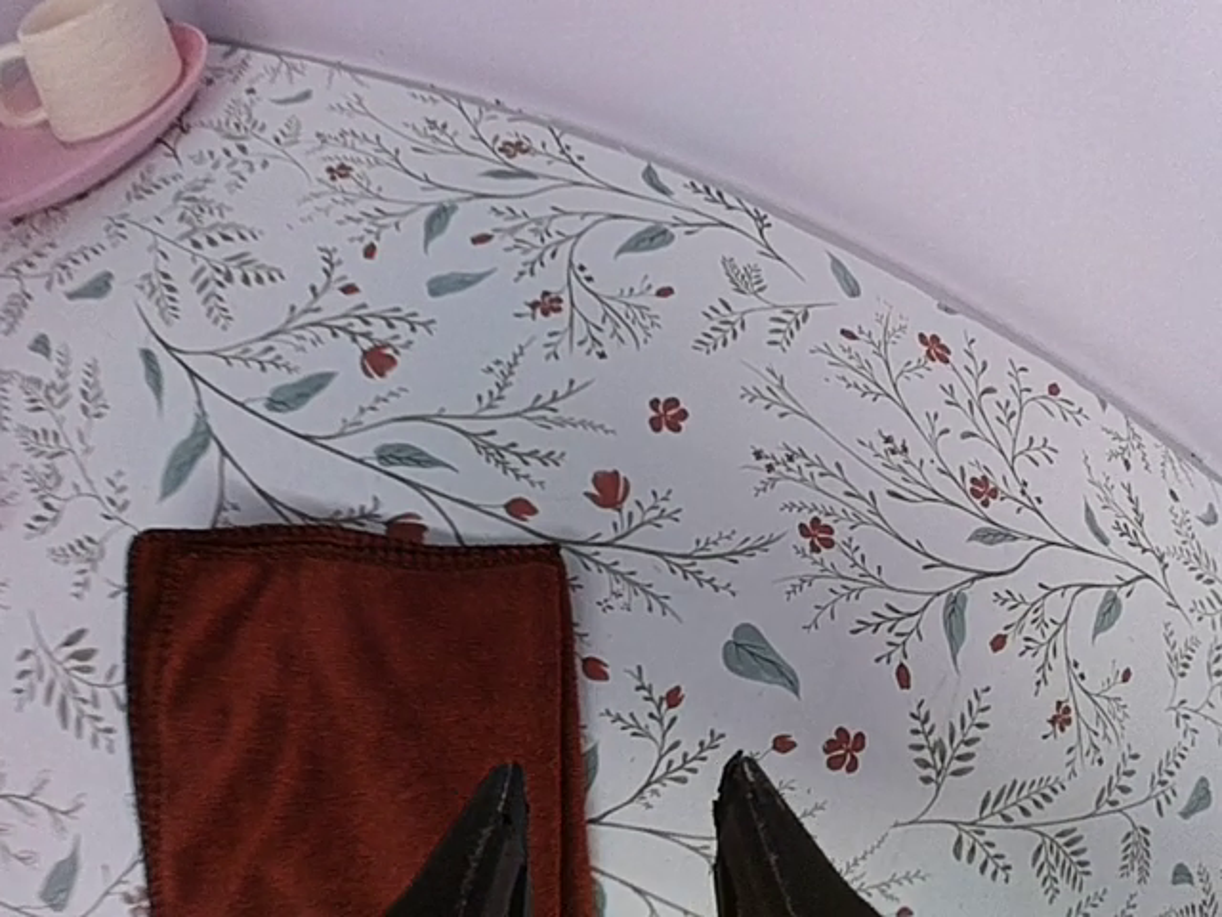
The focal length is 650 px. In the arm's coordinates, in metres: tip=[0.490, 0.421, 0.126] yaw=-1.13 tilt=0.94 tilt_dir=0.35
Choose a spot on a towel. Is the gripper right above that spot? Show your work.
Towel: pixel (333, 682)
Where the gripper would land: (580, 782)
Gap right in the image ≈ -0.078 m
Gap up in the image ≈ 0.027 m
Image right, in the arm's axes = (cos(yaw), sin(yaw)) = (cos(-1.13), sin(-1.13)) = (0.427, -0.904)
Image up, in the arm's axes = (-sin(yaw), cos(yaw)) = (0.904, 0.427)
Move = gap right * image right + gap up * image up = -0.078 * (0.427, -0.904) + 0.027 * (0.904, 0.427) = (-0.009, 0.082) m
Target = tip + move = (0.490, 0.421) + (-0.009, 0.082) = (0.481, 0.503) m
Distance to move = sqrt((-0.009)^2 + 0.082^2) = 0.082 m
Lined up (within 0.02 m)? 0.082 >= 0.02, so no
